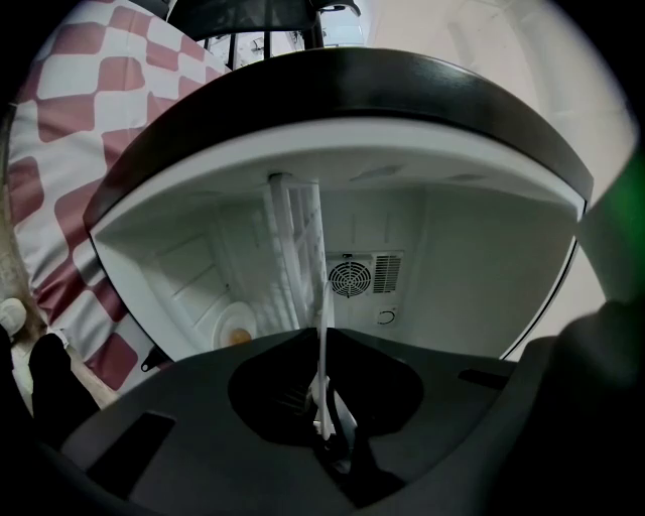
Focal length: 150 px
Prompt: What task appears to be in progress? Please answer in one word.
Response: Gripping

Prompt: Report the depth value at pixel x=409, y=325. [cm]
Response: 27.9

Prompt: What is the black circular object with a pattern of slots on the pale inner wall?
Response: It is a round fan vent.

Prompt: Determine whether the round fan vent at x=349, y=277 is positioned at a distance of less than 19 cm from the camera.
Response: no

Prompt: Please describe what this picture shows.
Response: A wide-angle view from above a dark gripper shows the open white interior of a dark-rimmed appliance with a divider and vents, beside a red and white checked cloth.

